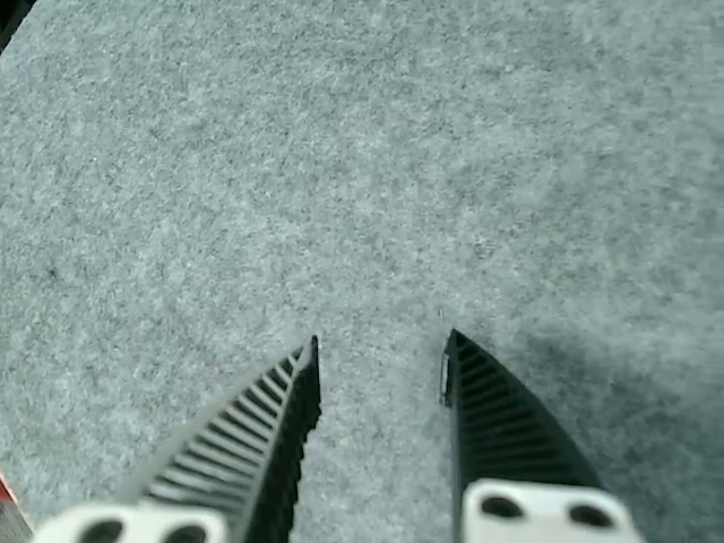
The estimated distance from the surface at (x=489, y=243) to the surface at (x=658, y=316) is 0.052 m.
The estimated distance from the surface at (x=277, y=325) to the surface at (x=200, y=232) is 0.059 m.
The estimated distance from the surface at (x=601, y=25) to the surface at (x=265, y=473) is 0.175 m.
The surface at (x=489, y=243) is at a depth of 0.165 m.
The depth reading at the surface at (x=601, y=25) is 0.172 m.
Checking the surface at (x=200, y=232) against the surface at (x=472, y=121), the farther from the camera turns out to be the surface at (x=200, y=232).
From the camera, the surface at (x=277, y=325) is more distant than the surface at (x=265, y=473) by 0.102 m.
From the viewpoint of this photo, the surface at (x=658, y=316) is 0.141 m away.
